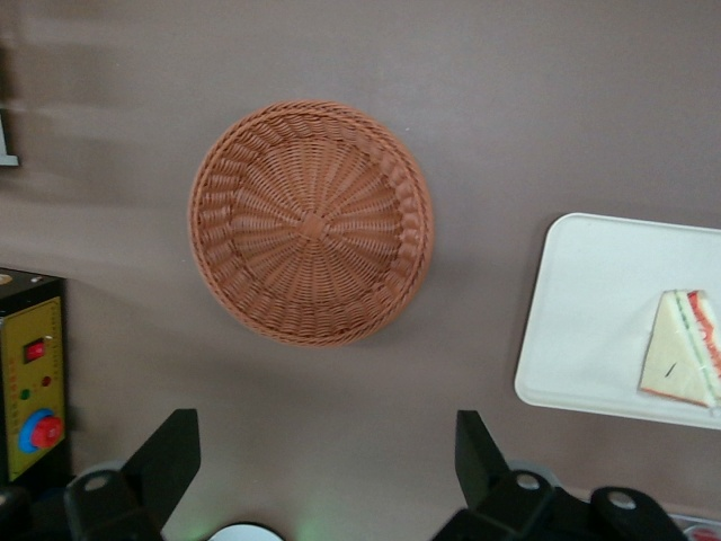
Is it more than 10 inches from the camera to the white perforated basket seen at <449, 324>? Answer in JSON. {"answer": null}
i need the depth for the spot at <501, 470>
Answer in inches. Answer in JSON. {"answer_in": 4.4}
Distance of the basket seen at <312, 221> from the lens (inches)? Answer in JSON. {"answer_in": 21.8}
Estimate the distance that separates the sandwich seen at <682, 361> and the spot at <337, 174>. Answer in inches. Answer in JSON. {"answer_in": 18.6}
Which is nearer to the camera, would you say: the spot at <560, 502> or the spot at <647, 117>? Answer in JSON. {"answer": "spot at <560, 502>"}
